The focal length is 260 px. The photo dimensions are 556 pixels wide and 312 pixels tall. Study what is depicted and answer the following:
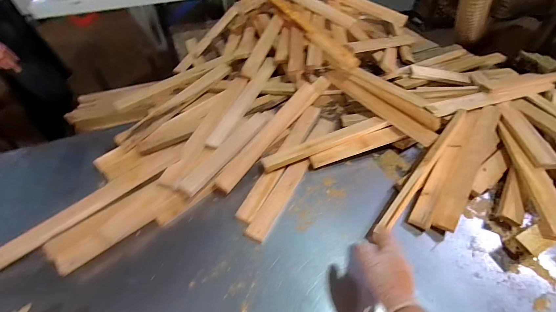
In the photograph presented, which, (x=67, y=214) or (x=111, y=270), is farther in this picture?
(x=67, y=214)

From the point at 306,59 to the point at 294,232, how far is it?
2.204 feet

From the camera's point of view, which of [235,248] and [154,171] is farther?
[154,171]

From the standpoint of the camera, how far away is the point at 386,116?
856 millimetres

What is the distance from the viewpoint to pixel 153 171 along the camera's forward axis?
707 millimetres

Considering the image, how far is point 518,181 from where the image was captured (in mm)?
707

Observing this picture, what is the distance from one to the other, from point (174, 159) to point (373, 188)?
23.05 inches

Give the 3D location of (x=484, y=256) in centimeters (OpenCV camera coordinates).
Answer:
(50.3, 24.6, 62.6)

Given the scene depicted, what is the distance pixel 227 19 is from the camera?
1197 millimetres

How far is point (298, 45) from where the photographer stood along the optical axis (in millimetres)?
1021

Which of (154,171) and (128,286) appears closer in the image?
(128,286)

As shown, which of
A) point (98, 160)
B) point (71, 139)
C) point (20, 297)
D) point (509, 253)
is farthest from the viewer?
point (71, 139)

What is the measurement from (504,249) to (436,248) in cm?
17.6

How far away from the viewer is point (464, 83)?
105.3cm

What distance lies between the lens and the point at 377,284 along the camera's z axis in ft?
1.41

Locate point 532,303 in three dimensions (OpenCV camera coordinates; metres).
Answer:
(0.556, 0.322, 0.561)

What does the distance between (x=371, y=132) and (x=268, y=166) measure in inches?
14.06

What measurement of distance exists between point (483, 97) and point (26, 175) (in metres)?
1.48

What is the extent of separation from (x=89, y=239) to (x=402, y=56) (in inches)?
55.67

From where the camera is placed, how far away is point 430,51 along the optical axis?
4.223 ft

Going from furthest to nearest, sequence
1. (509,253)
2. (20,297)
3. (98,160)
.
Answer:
(98,160) → (509,253) → (20,297)

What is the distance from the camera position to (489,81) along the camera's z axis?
100.6 centimetres

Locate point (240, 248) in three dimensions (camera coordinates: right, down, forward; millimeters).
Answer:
(-92, 228, 631)
